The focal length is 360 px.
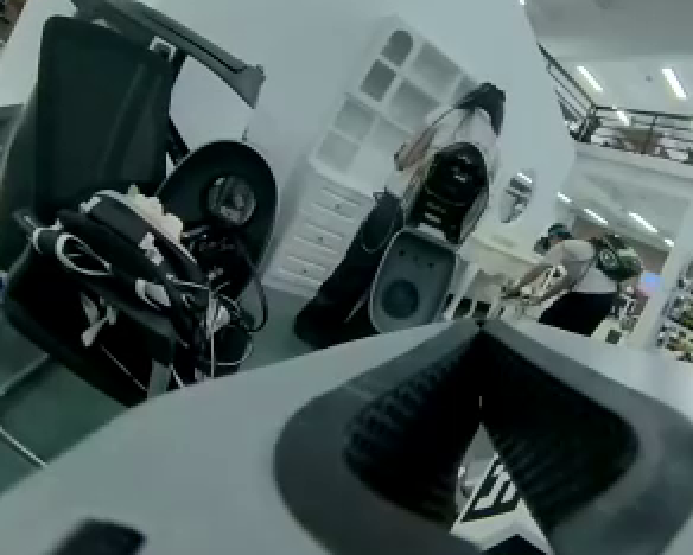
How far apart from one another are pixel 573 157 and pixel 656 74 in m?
3.36

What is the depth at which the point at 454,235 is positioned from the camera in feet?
4.72

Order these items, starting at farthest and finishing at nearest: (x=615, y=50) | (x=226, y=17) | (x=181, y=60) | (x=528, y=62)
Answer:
(x=615, y=50) → (x=528, y=62) → (x=226, y=17) → (x=181, y=60)

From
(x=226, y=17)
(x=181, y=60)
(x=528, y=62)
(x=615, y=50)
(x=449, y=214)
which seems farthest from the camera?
(x=615, y=50)

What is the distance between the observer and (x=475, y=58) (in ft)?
7.62

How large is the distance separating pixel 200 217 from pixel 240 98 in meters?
0.40

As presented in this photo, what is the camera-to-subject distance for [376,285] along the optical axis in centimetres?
149.6

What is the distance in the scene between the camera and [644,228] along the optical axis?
4.29m

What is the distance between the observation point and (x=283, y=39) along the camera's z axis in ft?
6.63

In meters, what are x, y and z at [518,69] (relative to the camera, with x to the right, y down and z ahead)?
(1.434, -1.766, 2.477)

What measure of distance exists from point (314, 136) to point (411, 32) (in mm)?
987

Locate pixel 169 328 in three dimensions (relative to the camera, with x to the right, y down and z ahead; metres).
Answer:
(-0.291, 0.094, 0.632)

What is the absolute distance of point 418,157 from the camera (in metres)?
1.42

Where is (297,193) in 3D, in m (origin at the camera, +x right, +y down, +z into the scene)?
(-0.307, -0.496, 2.224)

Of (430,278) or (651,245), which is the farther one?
(651,245)

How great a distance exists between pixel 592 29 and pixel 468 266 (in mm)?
5525

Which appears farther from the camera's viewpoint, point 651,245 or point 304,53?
point 651,245

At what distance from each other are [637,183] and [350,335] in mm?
4520

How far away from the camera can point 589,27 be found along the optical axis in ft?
14.04

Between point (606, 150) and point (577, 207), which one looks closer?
point (606, 150)

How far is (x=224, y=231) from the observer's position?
1001 millimetres

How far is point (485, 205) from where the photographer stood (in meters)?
1.37

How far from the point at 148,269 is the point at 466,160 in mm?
1124
